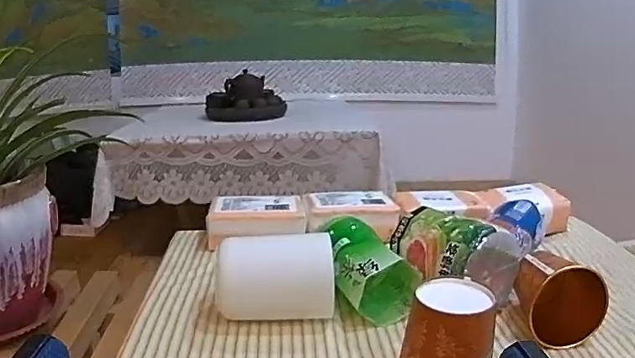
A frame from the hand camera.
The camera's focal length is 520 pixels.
Would the left-right distance between the white cylinder near (265, 275) and the green bottle near (373, 279) start shrinking if the white cylinder near (265, 275) rolled toward the right of the picture? -> Yes.
Which direction should a lid resting on the white cylinder near (265, 275) be shifted in the image to cover the green bottle near (373, 279) instead, left or right? -> Right.
